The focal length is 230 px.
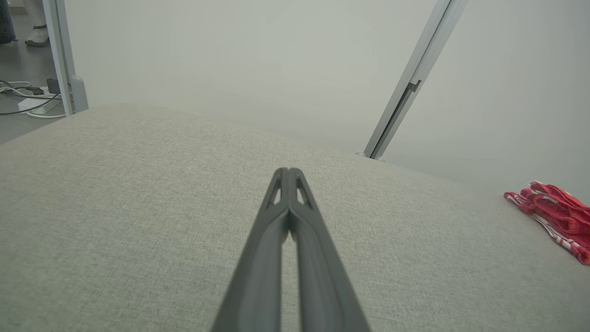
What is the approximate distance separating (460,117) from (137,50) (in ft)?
3.266

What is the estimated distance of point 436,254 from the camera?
25.3 centimetres

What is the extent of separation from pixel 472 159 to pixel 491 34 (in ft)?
1.262

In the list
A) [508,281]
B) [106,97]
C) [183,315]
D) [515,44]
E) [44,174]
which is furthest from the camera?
[106,97]

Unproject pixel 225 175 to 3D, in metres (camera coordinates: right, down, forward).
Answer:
(-0.086, 0.019, 0.283)

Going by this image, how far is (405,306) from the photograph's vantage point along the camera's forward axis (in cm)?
19.5

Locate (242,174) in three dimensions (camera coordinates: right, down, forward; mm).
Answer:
(-67, 19, 292)

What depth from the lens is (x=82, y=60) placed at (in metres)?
0.693

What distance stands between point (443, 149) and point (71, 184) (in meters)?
0.883

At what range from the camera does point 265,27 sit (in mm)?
602

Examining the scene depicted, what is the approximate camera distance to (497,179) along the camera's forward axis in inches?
30.51

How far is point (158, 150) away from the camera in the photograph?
0.984 ft

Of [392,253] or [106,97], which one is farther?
[106,97]

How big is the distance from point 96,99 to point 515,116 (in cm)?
135.9

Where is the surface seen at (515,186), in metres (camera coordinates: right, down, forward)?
(0.787, 0.093, 0.781)

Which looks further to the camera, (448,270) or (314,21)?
(314,21)

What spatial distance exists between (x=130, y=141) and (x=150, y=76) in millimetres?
517

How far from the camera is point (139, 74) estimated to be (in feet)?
2.302

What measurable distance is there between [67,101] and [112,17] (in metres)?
0.430

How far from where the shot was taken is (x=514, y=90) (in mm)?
622

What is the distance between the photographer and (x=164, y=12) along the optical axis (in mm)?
604

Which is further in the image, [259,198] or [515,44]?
[515,44]

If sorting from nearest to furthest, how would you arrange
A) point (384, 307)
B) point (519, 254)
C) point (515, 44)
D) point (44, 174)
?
point (384, 307) < point (44, 174) < point (519, 254) < point (515, 44)
